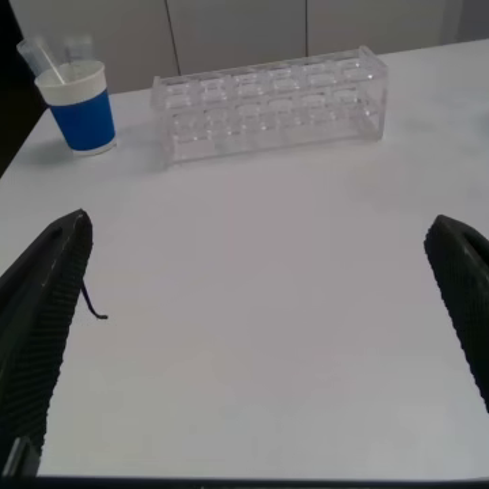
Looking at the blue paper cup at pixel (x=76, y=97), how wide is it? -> 63 millimeters.
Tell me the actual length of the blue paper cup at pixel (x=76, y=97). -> 100 millimeters.
